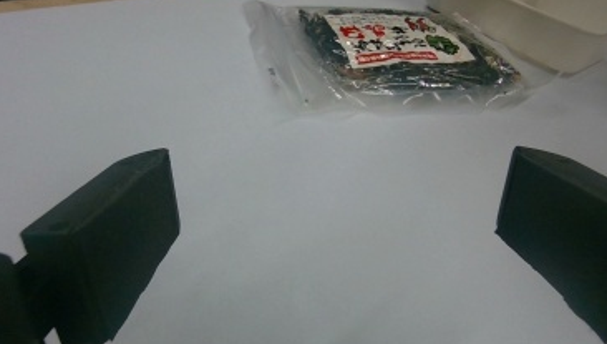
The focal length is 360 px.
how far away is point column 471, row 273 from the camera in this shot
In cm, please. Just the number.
19.7
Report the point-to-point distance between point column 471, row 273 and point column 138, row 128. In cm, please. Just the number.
22.9
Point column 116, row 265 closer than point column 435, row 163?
yes
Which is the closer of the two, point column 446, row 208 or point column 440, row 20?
point column 446, row 208
